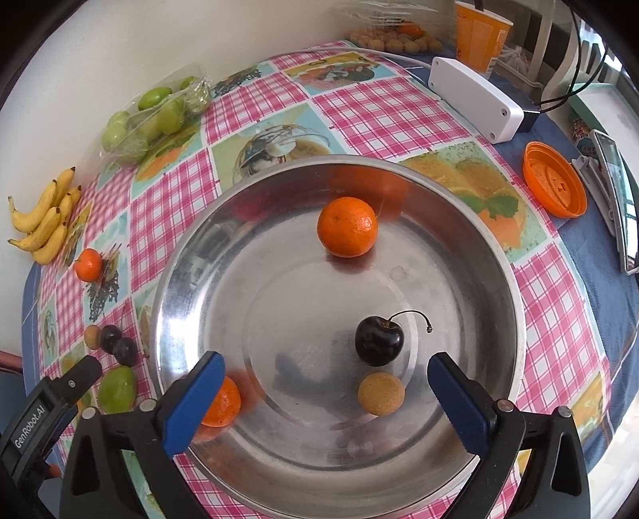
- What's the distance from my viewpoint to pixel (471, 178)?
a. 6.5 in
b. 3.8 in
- a.
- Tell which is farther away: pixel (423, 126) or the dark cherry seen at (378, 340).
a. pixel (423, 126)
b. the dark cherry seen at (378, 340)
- a.
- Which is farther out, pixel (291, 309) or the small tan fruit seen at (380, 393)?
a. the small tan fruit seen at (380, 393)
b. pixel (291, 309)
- b.
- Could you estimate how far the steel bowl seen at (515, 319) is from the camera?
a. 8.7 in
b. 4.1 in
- b.
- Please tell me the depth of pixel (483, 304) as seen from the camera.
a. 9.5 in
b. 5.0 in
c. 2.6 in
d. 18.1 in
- b.
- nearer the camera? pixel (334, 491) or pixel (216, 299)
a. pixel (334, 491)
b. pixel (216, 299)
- a.
